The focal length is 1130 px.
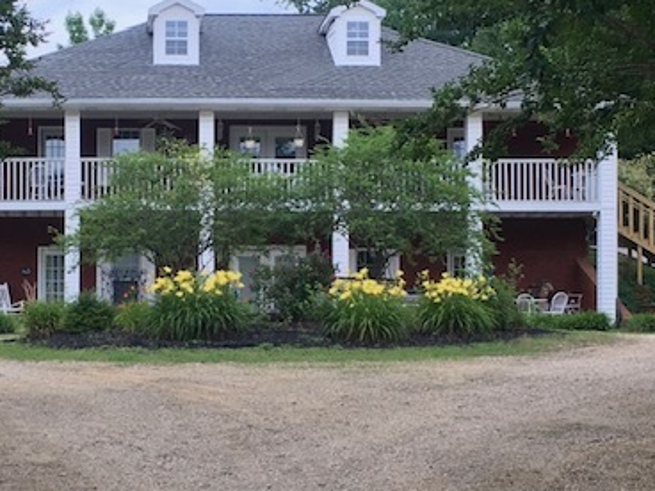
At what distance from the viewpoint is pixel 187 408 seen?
10.7 m

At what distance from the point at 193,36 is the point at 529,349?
14877 mm

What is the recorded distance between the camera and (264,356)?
14552 mm

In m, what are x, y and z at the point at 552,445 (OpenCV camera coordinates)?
(1.79, 1.59, 8.98)

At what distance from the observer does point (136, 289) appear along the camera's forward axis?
68.0 feet

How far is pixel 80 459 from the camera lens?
848cm

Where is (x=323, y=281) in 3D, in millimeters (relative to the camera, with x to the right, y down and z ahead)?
(-75, 601, 18527)

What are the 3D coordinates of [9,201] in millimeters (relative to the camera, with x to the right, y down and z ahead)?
(-7057, -972, 24877)

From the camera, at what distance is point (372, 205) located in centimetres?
1903

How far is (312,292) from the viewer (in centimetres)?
1796

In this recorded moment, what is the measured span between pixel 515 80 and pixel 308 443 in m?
3.39

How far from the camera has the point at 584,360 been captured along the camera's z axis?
14.5 metres

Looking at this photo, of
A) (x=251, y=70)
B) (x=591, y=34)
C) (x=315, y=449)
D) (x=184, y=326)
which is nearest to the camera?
(x=591, y=34)

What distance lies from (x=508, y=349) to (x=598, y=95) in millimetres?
7196

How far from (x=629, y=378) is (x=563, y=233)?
1557cm

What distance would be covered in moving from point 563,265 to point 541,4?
76.6ft

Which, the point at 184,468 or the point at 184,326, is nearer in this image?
the point at 184,468

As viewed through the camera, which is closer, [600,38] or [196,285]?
[600,38]

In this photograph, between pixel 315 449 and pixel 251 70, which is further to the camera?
pixel 251 70

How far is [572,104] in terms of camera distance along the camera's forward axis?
8500 mm

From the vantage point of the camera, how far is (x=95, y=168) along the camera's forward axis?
83.1 ft

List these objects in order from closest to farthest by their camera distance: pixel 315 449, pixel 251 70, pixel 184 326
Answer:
pixel 315 449 → pixel 184 326 → pixel 251 70

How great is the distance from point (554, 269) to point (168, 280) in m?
13.5
